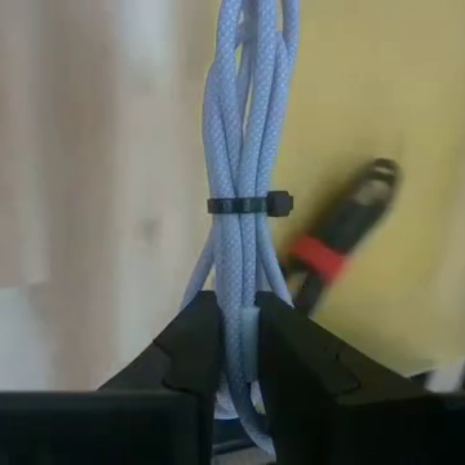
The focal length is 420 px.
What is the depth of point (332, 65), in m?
0.22
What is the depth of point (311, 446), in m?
0.07
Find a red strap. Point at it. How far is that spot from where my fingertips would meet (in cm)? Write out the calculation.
Where the fingertips would meet: at (236, 306), depth ~ 10.9 cm
Red strap: at (324, 258), depth ~ 24.1 cm
Ahead = object depth - fingertip depth = 24.1 - 10.9 = 13.2 cm
Right of the fingertips ~ 6.4 cm
Down from the fingertips ~ -0.5 cm
Straight-line distance = sqrt(ahead**2 + right**2 + down**2) = sqrt(13.2**2 + 6.4**2 + (-0.5)**2) = 14.7 cm
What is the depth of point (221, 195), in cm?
9.4
